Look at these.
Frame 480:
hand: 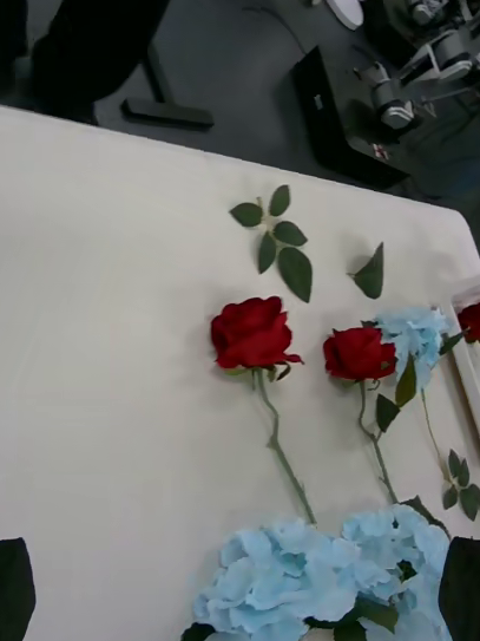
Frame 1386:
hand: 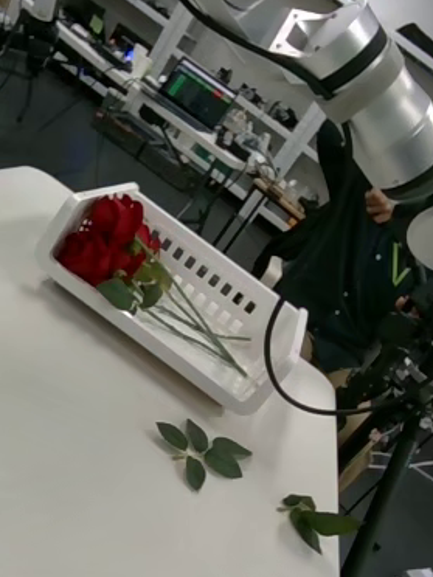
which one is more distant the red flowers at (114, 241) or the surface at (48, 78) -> The surface at (48, 78)
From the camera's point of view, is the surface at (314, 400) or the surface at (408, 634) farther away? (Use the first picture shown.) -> The surface at (314, 400)
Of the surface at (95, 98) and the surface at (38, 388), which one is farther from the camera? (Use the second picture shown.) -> The surface at (95, 98)
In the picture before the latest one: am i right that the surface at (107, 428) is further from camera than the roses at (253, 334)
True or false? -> False
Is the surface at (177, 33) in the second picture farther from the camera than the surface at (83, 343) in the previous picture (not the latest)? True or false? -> True
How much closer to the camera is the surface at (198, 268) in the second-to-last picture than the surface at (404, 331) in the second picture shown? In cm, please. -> 67.2 cm
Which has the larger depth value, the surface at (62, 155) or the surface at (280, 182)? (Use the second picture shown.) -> The surface at (62, 155)
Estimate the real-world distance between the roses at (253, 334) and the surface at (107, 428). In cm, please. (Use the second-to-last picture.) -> 15.0 cm
